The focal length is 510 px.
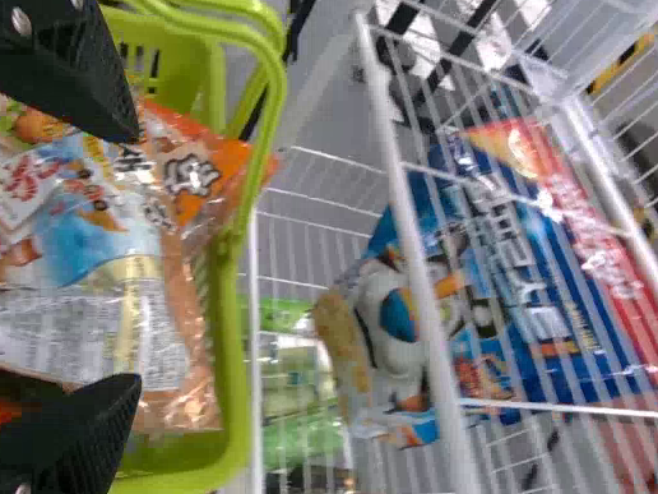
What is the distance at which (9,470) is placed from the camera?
0.107 meters

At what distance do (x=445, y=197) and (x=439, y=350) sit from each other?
0.797ft

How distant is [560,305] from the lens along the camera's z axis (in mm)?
400

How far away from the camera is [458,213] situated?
17.95 inches

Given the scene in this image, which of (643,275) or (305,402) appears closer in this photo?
(643,275)

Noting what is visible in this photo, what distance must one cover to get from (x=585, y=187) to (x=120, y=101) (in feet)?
1.397

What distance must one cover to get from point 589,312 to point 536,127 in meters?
0.189

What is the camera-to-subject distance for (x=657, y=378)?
0.375m

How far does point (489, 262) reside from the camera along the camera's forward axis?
426 millimetres

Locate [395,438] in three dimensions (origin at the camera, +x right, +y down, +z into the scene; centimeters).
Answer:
(6.7, 19.2, 49.7)

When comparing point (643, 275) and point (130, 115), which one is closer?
point (130, 115)

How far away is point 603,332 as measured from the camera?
38.7 cm

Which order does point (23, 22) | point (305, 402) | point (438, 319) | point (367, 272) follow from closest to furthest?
point (23, 22), point (438, 319), point (367, 272), point (305, 402)

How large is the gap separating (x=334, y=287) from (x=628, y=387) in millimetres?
296

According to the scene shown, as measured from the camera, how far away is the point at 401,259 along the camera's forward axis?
496 mm

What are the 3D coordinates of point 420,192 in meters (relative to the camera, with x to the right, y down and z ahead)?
(0.089, -0.053, 0.488)

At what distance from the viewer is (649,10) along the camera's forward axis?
0.459 m
